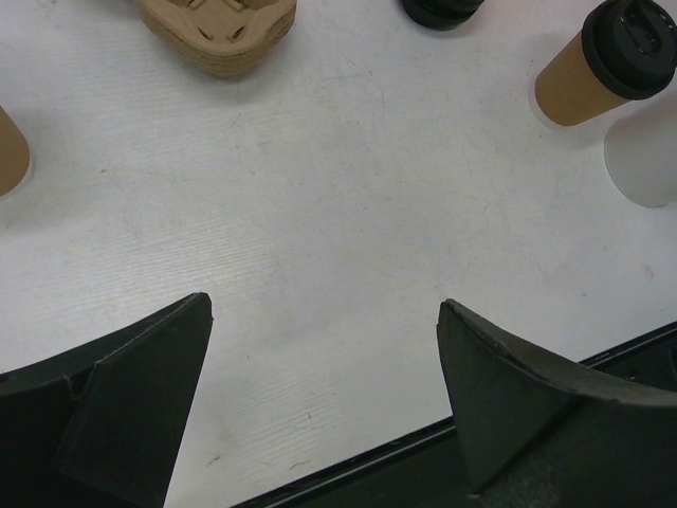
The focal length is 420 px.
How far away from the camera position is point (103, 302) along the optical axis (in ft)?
1.00

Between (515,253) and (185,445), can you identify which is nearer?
(185,445)

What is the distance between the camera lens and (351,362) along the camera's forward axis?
0.34 meters

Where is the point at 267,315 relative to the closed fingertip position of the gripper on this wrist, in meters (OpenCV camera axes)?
(-0.050, 0.028, 0.181)

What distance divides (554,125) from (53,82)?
458 mm

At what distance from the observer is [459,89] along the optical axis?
1.332ft

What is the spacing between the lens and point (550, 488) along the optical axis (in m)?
0.07

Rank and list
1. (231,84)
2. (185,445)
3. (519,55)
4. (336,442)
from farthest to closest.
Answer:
(519,55)
(231,84)
(336,442)
(185,445)

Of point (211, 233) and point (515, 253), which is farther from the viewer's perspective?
point (515, 253)

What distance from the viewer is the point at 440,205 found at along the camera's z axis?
38.1cm

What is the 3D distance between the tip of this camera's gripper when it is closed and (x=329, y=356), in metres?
0.20

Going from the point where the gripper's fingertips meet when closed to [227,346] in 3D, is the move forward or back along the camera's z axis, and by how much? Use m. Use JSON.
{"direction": "forward", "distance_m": 0.170}

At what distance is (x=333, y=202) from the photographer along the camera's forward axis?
357mm

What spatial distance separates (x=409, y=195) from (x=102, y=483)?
1.083 feet

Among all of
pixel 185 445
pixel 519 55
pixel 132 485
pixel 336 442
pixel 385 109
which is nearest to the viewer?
pixel 132 485

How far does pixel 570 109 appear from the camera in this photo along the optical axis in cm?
39.0

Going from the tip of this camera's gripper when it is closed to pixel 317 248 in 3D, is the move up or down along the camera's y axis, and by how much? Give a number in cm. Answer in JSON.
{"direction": "up", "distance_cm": 2.6}

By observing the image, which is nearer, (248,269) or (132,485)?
(132,485)

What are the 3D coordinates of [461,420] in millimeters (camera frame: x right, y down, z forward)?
(36, 47, 119)

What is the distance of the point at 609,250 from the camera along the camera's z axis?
41.8cm

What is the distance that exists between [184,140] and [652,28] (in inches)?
15.40

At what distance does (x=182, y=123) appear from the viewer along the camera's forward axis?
337 millimetres

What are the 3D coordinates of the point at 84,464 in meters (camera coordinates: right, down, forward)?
(-0.047, 0.038, 0.077)

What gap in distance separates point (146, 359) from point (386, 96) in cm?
34.7

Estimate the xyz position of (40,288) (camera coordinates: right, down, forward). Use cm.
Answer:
(-21.2, 2.1, 29.5)

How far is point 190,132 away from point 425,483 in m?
0.34

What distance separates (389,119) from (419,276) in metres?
0.15
